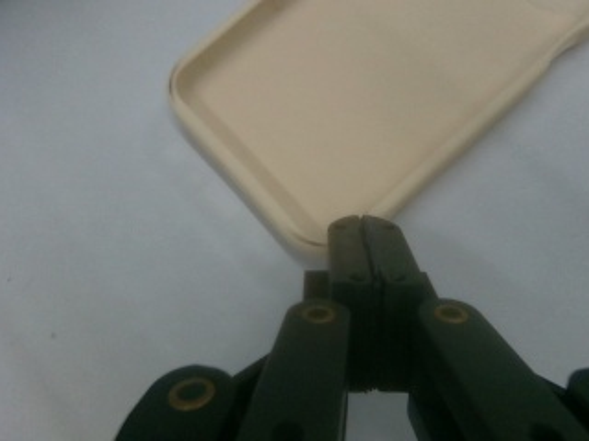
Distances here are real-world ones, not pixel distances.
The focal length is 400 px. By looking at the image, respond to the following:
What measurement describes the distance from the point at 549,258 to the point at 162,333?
112 millimetres

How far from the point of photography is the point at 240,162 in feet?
0.414

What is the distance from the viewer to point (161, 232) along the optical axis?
0.126m

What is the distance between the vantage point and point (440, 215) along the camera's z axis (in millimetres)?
113

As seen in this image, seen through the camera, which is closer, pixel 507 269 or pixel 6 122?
pixel 507 269

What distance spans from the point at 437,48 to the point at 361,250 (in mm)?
80

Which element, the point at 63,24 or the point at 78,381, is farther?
the point at 63,24

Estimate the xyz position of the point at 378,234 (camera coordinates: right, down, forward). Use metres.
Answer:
(0.019, 0.003, 0.087)

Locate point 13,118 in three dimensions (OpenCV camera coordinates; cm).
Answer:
(-9.5, -3.5, 14.2)

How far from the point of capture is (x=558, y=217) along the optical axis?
10.8 cm

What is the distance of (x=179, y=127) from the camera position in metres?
0.133

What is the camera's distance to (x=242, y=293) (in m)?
0.118

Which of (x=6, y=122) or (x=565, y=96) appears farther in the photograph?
(x=6, y=122)

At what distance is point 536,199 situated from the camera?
0.110m

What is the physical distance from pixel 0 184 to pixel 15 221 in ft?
0.048

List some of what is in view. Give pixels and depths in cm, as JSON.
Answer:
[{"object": "case", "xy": [376, 101], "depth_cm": 12.4}]

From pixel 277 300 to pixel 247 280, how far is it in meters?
0.011

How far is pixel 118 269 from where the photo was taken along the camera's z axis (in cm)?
12.5
